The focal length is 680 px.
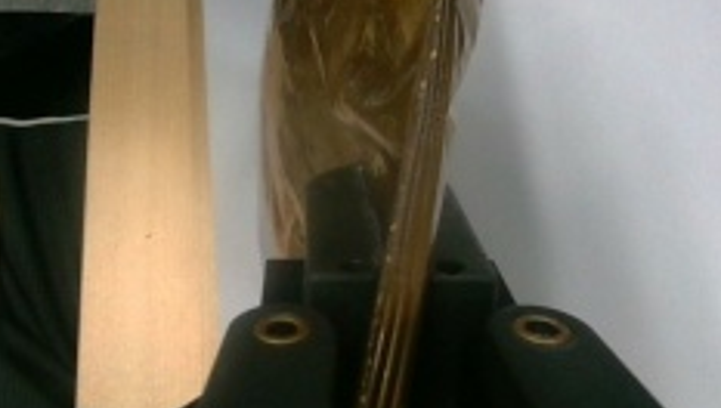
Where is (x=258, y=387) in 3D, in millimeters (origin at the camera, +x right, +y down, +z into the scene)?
(-10, 18, 65)

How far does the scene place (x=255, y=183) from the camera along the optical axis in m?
0.254

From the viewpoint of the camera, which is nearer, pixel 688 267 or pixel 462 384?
pixel 462 384

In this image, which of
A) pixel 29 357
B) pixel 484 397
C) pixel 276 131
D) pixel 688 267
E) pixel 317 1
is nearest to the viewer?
pixel 484 397

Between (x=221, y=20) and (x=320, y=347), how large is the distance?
23.2 cm

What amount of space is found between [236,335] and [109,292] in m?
0.198

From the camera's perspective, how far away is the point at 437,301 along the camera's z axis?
8.3 cm

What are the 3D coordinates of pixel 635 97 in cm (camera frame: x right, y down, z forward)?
(10.7, -4.2, 27.1)

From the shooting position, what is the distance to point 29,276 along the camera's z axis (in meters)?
0.277

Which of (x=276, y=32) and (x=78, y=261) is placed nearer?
(x=276, y=32)

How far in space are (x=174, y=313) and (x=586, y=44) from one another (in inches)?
7.67

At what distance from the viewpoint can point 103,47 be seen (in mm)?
290

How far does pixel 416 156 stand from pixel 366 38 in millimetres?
27

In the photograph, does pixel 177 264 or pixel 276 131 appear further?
pixel 177 264

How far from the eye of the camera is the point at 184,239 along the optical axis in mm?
259

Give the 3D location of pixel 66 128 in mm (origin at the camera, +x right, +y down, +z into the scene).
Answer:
(-150, -39, 331)

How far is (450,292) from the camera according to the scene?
83mm

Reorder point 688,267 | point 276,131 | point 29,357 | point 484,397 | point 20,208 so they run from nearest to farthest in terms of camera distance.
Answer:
point 484,397
point 276,131
point 688,267
point 29,357
point 20,208

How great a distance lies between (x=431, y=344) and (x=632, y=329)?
0.177 metres

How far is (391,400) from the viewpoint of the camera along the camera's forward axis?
0.082 meters

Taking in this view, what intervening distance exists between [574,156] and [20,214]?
23.5cm

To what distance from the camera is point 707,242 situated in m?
0.250

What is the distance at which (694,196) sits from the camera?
257 mm
